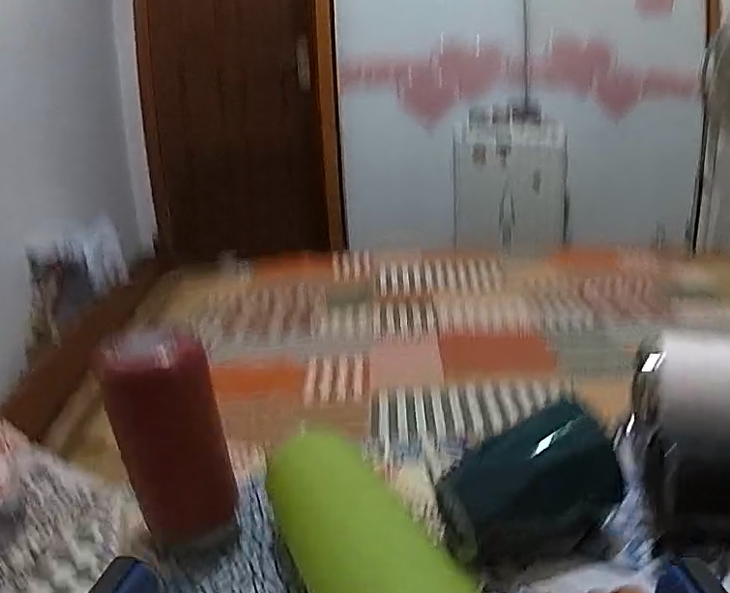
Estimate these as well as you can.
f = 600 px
> Seen from the camera, which is farther off, point x=28, y=185 or point x=582, y=211? Tell me briefly.
Farther: point x=582, y=211
> How far away from the viewer does point x=344, y=10 sit? Tell me briefly.
Somewhere near 1.96 metres.
> Checking: how far is point x=288, y=510 from my camera right now? Tell me briefly.
The depth is 0.27 metres.
> the depth at point x=444, y=178? Tell me briefly.
The camera is 2.17 metres from point x=444, y=178.
